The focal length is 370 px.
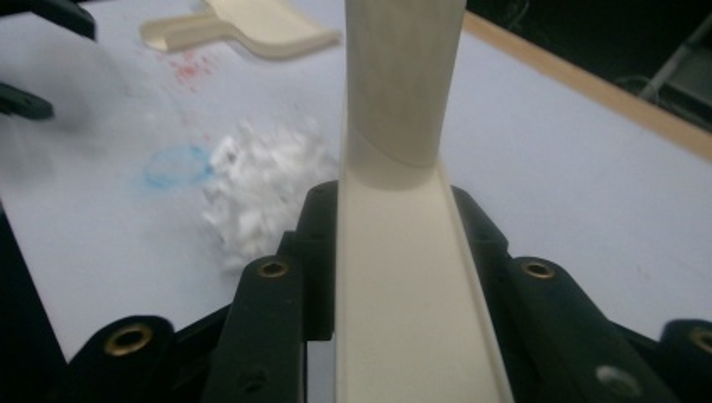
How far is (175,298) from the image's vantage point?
0.697 ft

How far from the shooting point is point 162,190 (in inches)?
10.25

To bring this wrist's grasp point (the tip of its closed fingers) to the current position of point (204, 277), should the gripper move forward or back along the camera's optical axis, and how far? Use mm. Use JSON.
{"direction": "forward", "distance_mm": 110}

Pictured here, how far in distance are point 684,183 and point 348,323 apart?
1.293 ft

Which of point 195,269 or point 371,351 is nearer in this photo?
point 371,351

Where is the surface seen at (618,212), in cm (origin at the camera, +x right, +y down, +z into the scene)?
(21.4, 0.9, 29.5)

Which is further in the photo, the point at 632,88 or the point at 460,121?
the point at 632,88

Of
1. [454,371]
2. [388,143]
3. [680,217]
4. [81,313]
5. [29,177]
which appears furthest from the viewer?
[680,217]

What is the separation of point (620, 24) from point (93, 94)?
1778 millimetres

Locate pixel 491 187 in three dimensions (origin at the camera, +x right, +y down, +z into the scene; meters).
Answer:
(0.110, -0.011, 0.297)

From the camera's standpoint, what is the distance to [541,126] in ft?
1.171

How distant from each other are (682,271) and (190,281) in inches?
13.41

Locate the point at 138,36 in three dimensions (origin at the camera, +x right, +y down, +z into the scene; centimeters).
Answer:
(-22.9, -17.5, 38.3)

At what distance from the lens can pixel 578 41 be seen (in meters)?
1.579

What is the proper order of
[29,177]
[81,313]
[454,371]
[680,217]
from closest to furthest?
[454,371]
[81,313]
[29,177]
[680,217]

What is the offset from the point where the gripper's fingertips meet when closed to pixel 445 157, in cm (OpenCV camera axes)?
(6.9, -4.5, 20.2)

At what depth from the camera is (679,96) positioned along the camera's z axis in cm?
132.5

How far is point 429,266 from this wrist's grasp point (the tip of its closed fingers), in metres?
0.037

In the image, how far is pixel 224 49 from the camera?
0.384 metres

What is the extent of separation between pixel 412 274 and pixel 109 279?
8.40 inches

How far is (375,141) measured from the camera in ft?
0.298

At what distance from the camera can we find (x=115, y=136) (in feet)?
0.946

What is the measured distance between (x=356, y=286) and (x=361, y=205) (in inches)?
0.87

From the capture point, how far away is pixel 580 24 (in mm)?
1556

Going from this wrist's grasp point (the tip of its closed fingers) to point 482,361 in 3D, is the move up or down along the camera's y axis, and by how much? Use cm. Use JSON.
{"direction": "down", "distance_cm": 2.1}

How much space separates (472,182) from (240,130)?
0.643 ft

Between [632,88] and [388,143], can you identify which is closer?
[388,143]
